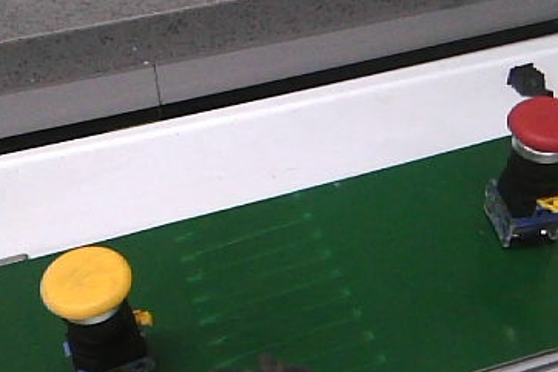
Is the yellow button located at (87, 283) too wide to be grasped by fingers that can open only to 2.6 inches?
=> No
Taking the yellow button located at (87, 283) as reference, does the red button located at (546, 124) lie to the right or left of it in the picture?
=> Right
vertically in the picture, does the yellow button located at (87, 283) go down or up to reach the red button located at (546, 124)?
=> Up
